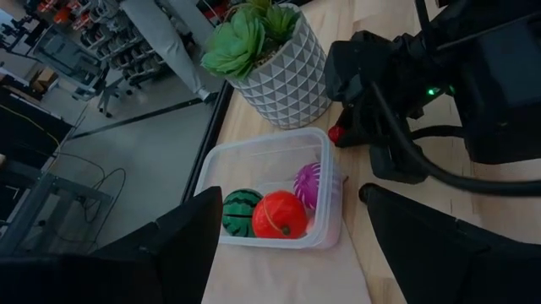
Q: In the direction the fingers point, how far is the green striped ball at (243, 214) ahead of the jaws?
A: Around 18.1 cm forward.
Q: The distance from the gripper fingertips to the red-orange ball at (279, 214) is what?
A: Around 17.9 cm to the red-orange ball at (279, 214).
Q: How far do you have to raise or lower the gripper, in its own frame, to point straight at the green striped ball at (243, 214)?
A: Shift 12.0 cm down.
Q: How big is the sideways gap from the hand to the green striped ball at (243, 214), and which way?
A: About 4.5 cm to the left, I think.
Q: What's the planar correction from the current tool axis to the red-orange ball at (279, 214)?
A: It's 0.3 cm to the left and 10.0 cm down in the gripper's frame.
